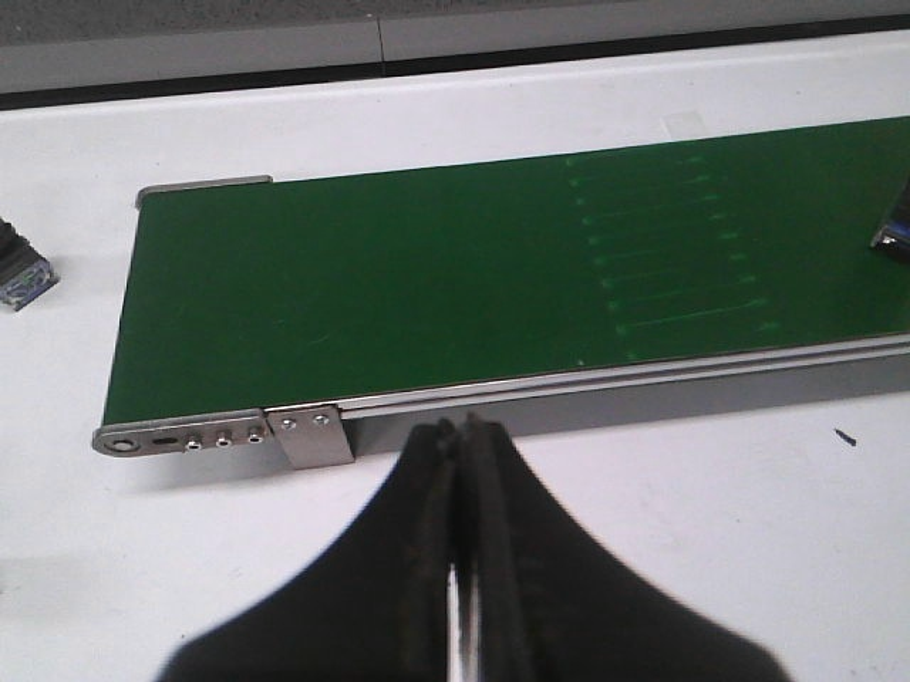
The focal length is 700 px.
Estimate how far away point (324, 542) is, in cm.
36.4
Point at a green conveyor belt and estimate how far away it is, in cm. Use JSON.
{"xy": [384, 283], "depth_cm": 37.1}
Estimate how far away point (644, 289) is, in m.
0.365
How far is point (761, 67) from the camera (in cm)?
56.7
